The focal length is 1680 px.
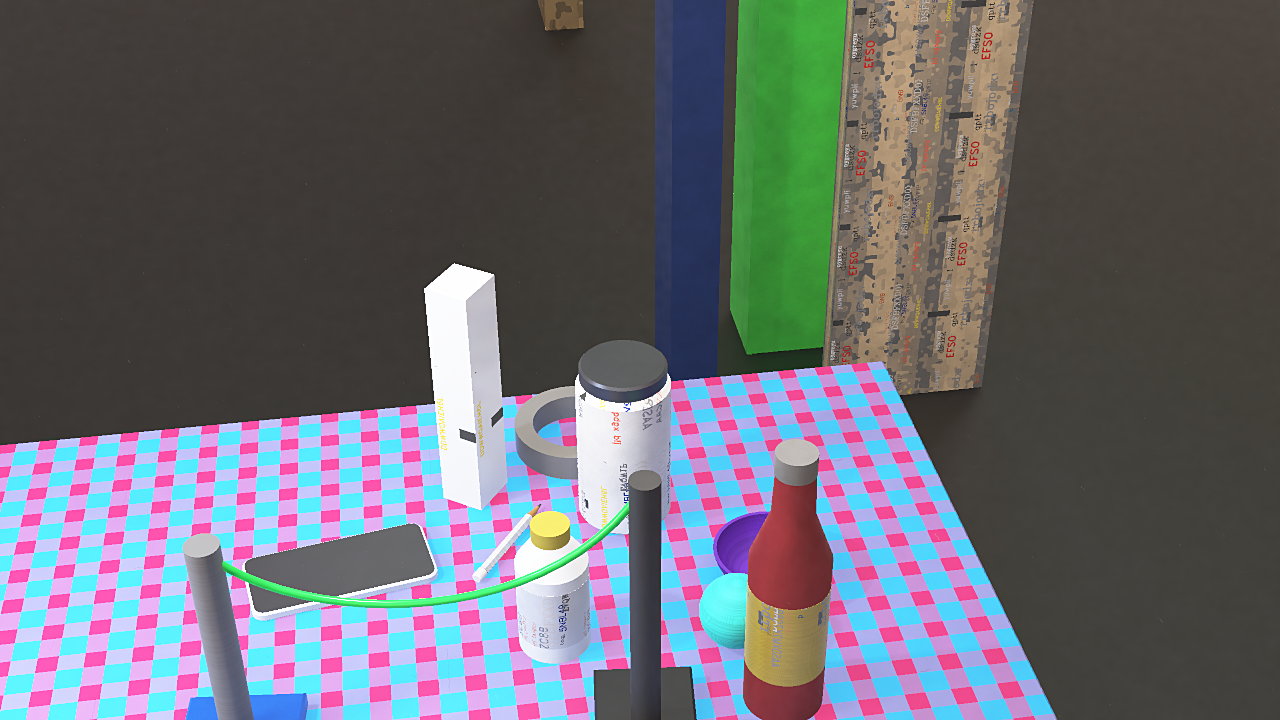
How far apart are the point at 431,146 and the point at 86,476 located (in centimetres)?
241.3

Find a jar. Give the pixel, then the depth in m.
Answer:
(621,427), 1.351 m

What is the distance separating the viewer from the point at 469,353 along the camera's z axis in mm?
1356

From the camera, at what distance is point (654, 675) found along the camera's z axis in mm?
1189

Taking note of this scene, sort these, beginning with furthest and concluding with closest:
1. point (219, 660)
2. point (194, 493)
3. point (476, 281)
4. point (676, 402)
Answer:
point (676, 402) → point (194, 493) → point (476, 281) → point (219, 660)

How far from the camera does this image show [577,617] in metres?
1.280

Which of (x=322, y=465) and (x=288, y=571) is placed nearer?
(x=288, y=571)

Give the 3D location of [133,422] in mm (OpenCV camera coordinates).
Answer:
(-893, 110, 2969)

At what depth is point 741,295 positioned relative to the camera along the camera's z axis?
3.124 m

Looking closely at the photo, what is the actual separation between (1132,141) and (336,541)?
286.4cm

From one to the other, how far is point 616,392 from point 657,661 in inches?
9.52

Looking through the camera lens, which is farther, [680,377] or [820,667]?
[680,377]

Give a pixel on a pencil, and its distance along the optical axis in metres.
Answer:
[504,546], 1.398 metres

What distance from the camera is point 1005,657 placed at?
1300mm

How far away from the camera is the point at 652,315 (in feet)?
10.645

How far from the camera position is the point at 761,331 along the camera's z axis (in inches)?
122.17

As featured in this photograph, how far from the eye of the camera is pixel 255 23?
14.475 feet

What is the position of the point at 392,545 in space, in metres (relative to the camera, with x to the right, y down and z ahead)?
(-0.206, 0.154, 1.400)

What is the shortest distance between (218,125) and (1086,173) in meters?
1.983
